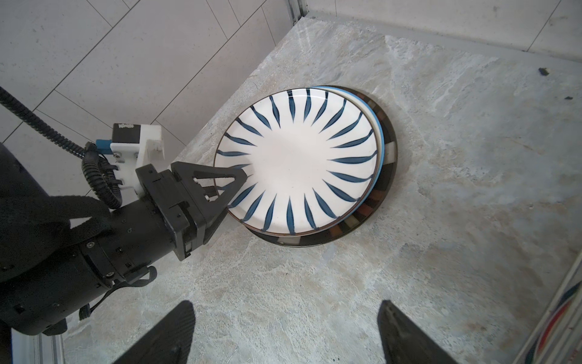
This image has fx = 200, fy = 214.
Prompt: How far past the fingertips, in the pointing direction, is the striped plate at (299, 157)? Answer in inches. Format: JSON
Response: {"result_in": 8.4}

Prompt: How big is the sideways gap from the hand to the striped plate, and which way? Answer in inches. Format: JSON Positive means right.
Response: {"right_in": 1.1}

